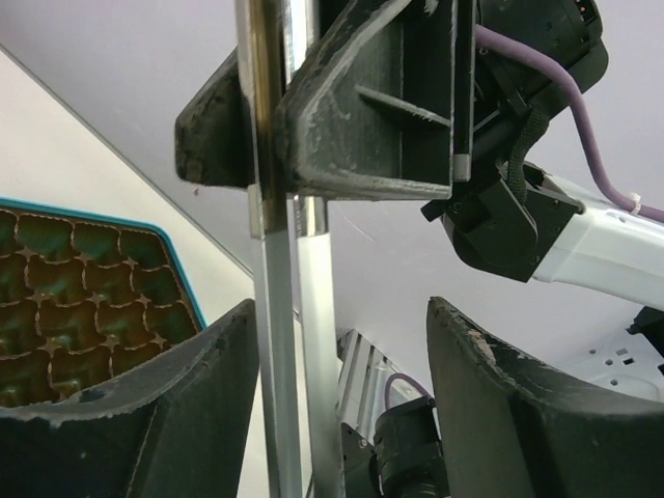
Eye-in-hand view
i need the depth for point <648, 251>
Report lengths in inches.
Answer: 10.8 inches
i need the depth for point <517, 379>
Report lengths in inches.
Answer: 3.1 inches
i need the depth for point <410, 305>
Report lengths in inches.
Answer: 28.1 inches
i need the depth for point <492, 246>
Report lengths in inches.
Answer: 9.7 inches
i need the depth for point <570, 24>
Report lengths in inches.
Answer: 8.1 inches
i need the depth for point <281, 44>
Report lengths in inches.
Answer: 3.7 inches
